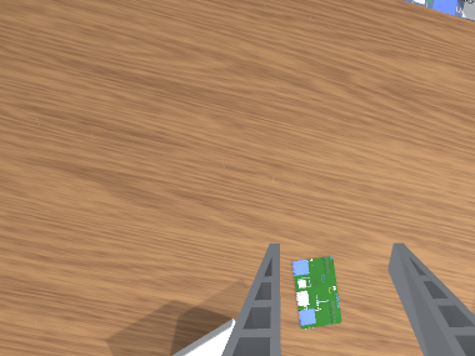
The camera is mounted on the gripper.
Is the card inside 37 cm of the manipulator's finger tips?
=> Yep
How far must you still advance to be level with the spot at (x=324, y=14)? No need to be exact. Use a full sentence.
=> The axial distance from the jaws to the spot at (x=324, y=14) is 41 cm.
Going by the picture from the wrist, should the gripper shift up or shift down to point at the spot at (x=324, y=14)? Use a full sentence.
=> Per the wrist feed, pointing the jaws at the spot at (x=324, y=14) needs a move up.
